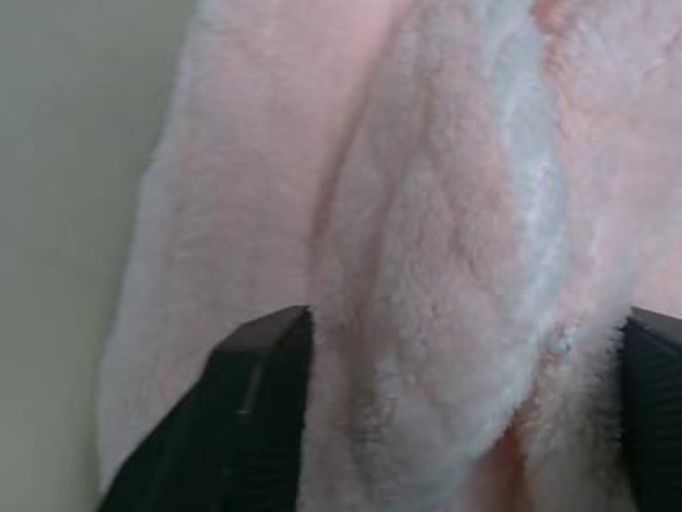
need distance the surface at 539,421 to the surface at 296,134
Approximately 6.8 cm
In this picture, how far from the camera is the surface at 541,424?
Approximately 8.3 cm
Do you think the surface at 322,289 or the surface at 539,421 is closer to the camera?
The surface at 539,421
